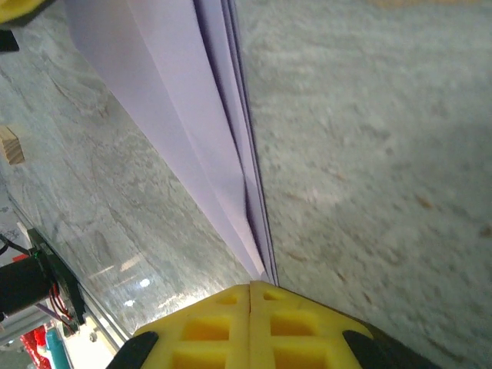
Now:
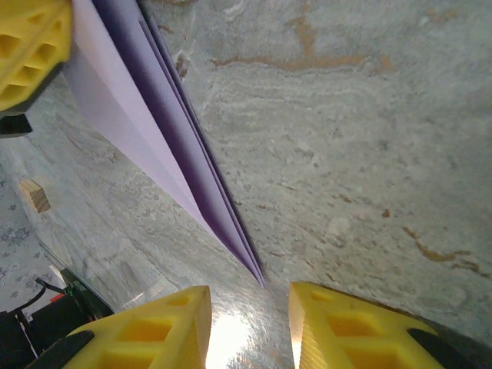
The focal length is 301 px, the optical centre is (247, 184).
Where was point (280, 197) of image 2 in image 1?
[320, 188]
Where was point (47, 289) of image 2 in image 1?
[9, 247]
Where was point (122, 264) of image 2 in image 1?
[96, 235]
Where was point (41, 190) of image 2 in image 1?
[16, 140]
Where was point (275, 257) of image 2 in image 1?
[293, 261]
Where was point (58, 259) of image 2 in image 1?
[26, 217]
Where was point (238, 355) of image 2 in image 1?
hidden
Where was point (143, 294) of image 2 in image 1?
[112, 269]
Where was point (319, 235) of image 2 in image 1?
[366, 244]
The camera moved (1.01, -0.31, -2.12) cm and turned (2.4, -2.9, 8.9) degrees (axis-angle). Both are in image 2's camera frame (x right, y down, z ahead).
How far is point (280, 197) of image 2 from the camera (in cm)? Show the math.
Same point in image 1: (320, 188)
Lens distortion: small
Corrected for the turn = (320, 188) rotated by (-2.4, 2.9, -8.9) degrees = (337, 188)
Shift in x = 337 − 280 = 57 px
Pixels from centre = 337 − 247 = 90 px
Depth = (focal length × move right − pixels from centre × move ahead) / shift = (301 × 1.01 − 90 × (-2.12)) / 57 = (304.01 − (-190.8)) / 57 = 494.81 / 57 = 8.7 cm
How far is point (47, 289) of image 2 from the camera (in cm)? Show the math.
Same point in image 1: (9, 247)
Lens distortion: small
Corrected for the turn = (9, 247) rotated by (-2.4, 2.9, -8.9) degrees = (43, 292)
Shift in x = 43 − 47 = -4 px, too small to triangulate
Depth by eye ≈ 45.9 cm
